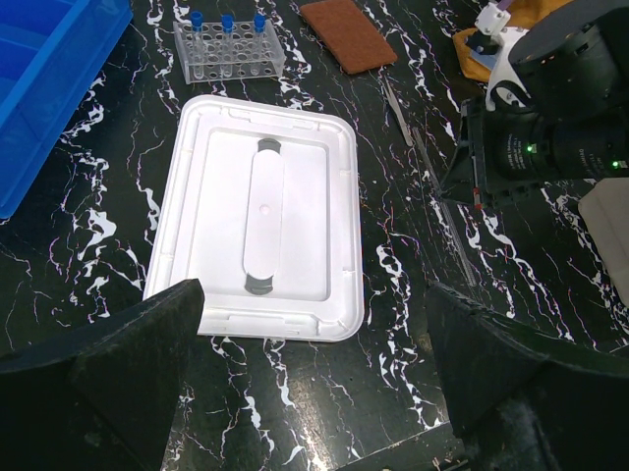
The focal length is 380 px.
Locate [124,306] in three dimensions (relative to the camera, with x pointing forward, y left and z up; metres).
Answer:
(0.367, 0.185, -0.065)

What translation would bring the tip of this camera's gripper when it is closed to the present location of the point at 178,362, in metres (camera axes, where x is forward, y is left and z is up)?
(-0.025, 0.043, -0.021)

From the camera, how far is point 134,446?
9.5 cm

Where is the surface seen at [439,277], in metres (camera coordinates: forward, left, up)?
(0.460, -0.149, -0.046)

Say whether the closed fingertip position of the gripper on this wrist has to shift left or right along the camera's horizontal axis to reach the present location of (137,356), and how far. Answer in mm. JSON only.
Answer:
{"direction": "left", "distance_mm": 43}

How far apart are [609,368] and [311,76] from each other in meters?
0.557

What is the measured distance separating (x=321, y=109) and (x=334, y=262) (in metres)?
0.232

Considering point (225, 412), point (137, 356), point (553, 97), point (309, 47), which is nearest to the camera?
point (137, 356)

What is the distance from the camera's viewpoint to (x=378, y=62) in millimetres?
591

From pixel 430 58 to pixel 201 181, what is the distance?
1.469 ft

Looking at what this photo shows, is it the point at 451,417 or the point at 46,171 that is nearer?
the point at 451,417

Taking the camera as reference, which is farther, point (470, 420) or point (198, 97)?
point (198, 97)

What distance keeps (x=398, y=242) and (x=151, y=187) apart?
294 mm

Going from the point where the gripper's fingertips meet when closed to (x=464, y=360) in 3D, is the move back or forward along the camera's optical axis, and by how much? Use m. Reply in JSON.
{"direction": "back", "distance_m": 0.041}

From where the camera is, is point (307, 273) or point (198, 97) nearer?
point (307, 273)

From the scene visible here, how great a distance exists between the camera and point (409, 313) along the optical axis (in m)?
0.431

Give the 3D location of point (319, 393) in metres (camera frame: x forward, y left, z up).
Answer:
(0.374, -0.004, -0.152)

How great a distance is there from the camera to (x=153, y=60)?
0.504 m

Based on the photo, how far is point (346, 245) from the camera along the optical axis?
44.0 cm

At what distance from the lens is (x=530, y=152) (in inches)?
11.78

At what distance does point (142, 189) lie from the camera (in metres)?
0.423

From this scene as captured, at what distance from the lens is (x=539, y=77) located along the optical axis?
0.234 meters

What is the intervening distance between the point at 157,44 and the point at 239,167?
0.741 feet

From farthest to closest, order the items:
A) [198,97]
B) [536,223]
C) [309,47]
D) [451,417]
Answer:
1. [309,47]
2. [536,223]
3. [198,97]
4. [451,417]

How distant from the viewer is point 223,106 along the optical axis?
1.564ft

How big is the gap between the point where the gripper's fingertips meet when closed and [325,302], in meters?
0.261

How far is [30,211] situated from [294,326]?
0.292m
